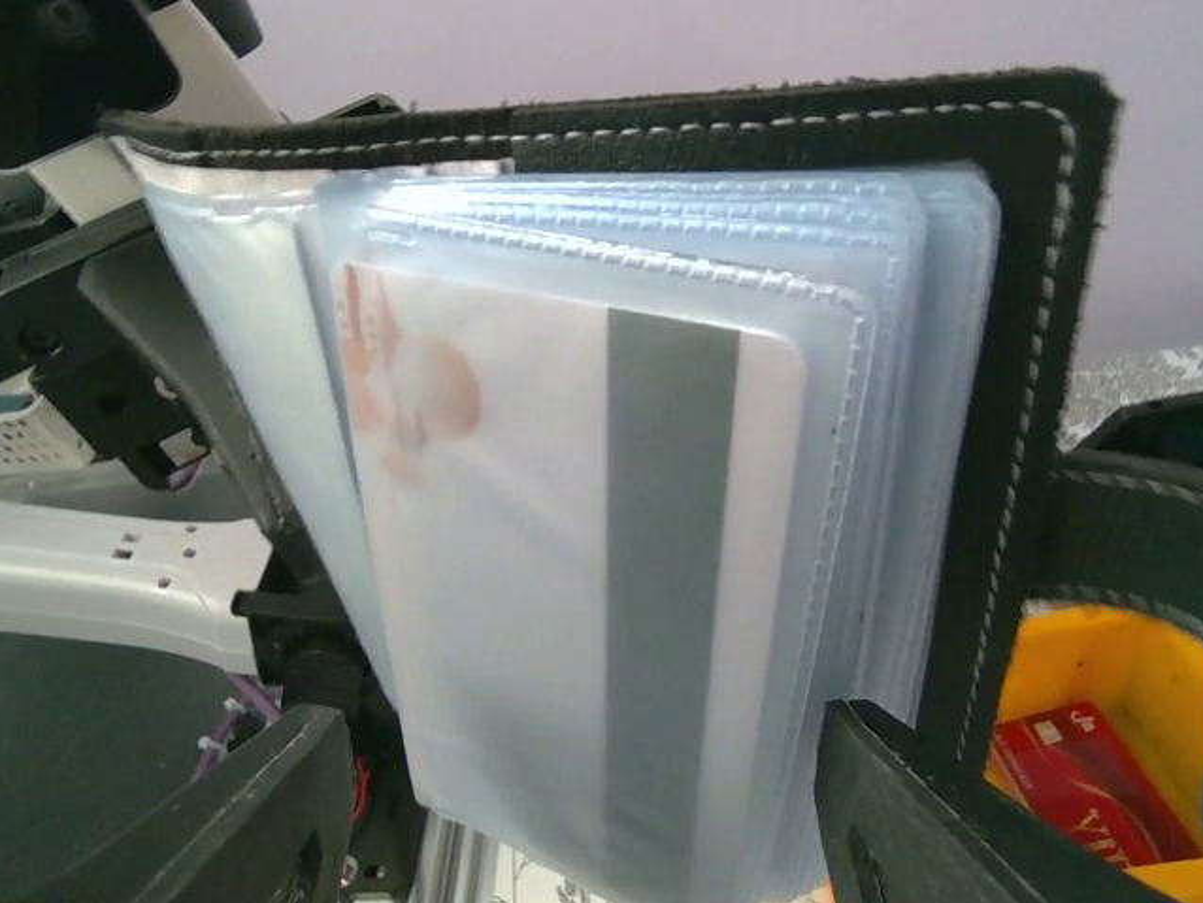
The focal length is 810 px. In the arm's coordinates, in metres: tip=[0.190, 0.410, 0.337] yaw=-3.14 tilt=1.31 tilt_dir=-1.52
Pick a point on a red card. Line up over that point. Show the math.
Red card: pixel (1058, 753)
Spot straight below the gripper: (609, 793)
Error right in the image ≈ 0.165 m
Error up in the image ≈ 0.152 m
Image right, in the arm's axes = (cos(yaw), sin(yaw)) = (cos(-3.14), sin(-3.14)) = (-1.000, -0.002)
Image up, in the arm's axes = (-sin(yaw), cos(yaw)) = (0.002, -1.000)
Move = error right × image right + error up × image up = 0.165 × (-1.000, -0.002) + 0.152 × (0.002, -1.000) = (-0.165, -0.152) m
Target = tip + move = (0.190, 0.410) + (-0.165, -0.152) = (0.025, 0.258) m
Distance to move = √((-0.165)² + (-0.152)²) = 0.224 m
Already lined up (within 0.02 m)? 0.224 ≥ 0.02, so no
